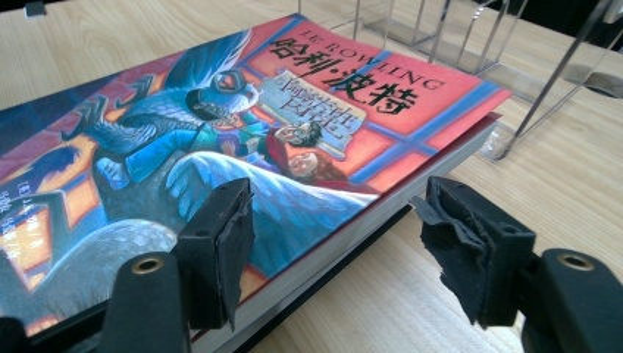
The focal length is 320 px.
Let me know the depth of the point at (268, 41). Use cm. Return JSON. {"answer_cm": 21.2}
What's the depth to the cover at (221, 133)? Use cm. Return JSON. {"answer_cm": 15.1}
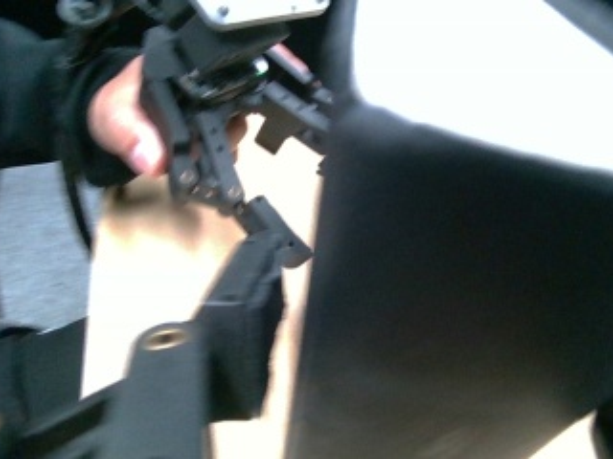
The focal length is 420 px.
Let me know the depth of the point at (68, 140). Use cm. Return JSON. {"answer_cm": 28.1}
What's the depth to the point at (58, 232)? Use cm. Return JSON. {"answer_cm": 116.8}
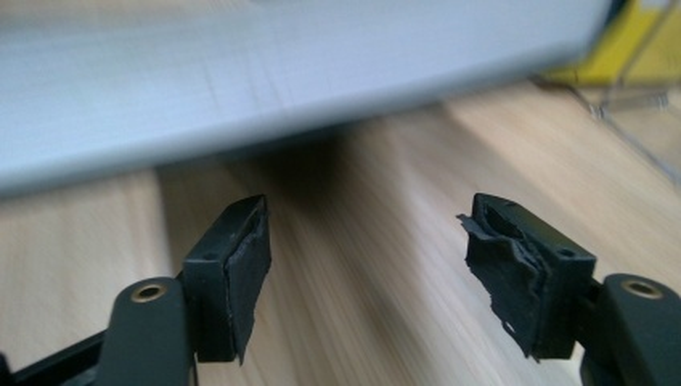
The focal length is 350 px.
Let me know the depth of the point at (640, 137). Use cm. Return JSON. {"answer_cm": 19.0}
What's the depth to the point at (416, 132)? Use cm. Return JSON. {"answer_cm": 19.2}
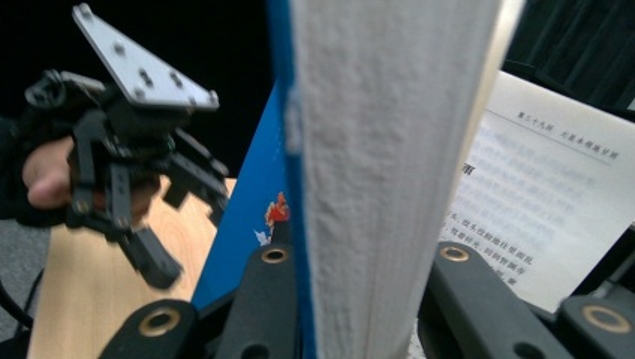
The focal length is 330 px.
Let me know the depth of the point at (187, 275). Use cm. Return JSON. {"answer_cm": 37.8}
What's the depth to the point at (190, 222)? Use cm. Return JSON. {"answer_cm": 46.9}
